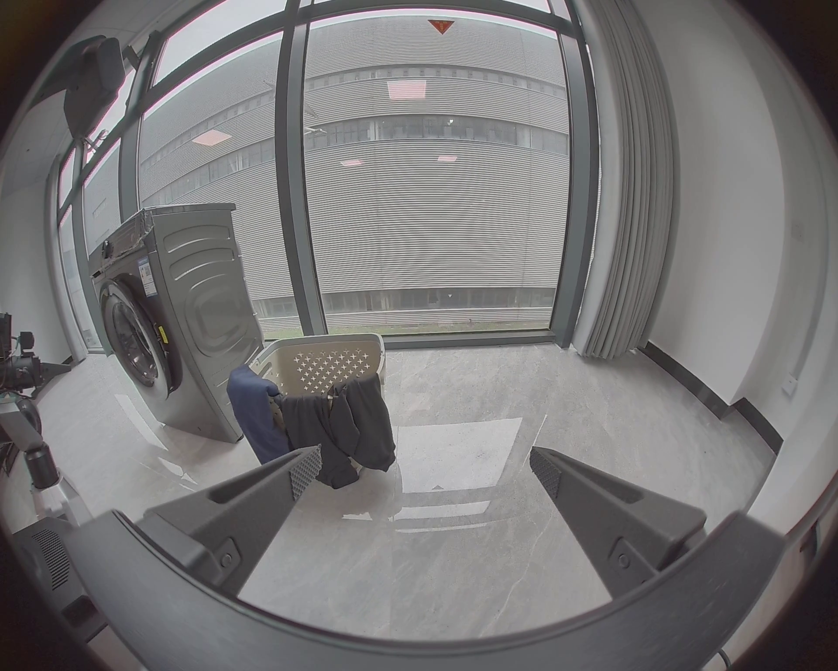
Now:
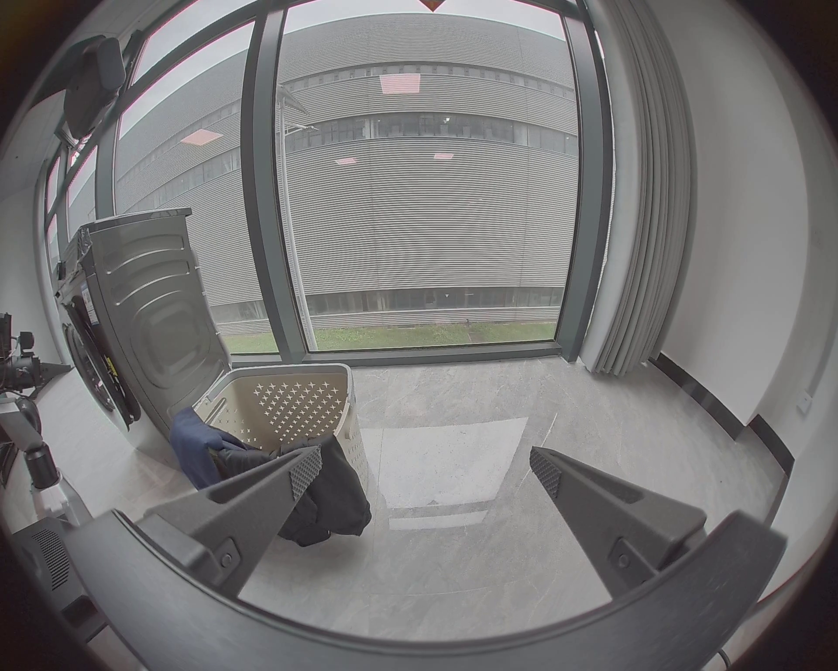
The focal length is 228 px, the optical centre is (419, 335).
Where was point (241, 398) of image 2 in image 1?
[282, 365]
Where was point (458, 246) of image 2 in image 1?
[464, 244]
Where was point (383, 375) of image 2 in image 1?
[397, 356]
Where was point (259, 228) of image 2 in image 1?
[292, 225]
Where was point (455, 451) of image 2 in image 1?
[462, 414]
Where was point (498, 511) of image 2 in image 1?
[499, 460]
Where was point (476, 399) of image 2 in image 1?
[479, 375]
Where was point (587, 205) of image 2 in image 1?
[576, 208]
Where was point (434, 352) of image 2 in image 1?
[442, 337]
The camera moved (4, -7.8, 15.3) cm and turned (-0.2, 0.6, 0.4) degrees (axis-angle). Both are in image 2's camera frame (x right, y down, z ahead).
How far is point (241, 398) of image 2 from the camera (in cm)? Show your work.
Match in image 1: (282, 365)
Lens distortion: too large to triangulate
Estimated depth ≈ 52.0 cm
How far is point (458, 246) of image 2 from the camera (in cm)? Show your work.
Match in image 1: (464, 244)
Lens distortion: small
Without the rotation = (464, 244) rotated by (0.2, -0.6, -0.4) degrees = (461, 243)
Parallax in x = 461 - 458 = 3 px, too small to triangulate
Estimated depth ≈ 97.5 cm
